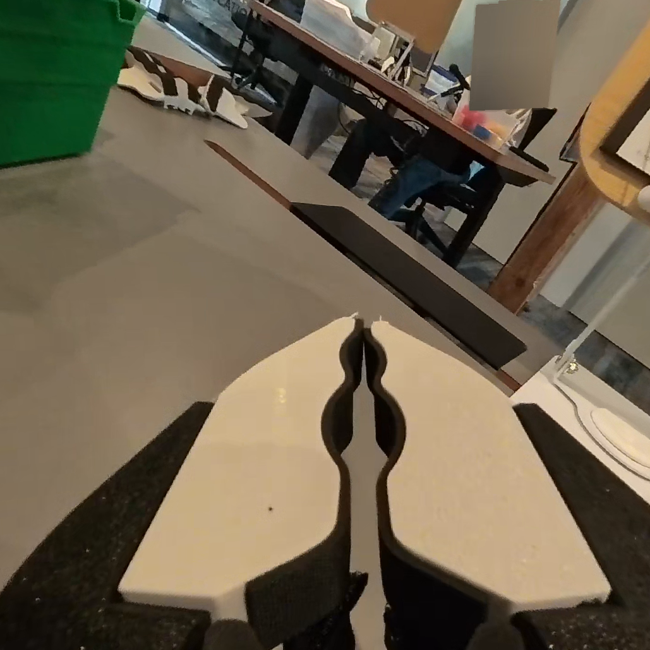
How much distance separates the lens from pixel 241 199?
18.07 inches

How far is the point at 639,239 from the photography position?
3284 millimetres

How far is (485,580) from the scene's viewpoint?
0.06m

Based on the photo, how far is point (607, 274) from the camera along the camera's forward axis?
11.211ft

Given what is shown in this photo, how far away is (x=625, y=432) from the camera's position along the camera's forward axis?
38.4 centimetres

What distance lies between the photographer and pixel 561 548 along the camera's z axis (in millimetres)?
63

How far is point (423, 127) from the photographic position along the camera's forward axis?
2068mm

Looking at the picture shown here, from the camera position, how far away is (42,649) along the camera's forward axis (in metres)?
0.06

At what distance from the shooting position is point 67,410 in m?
0.20
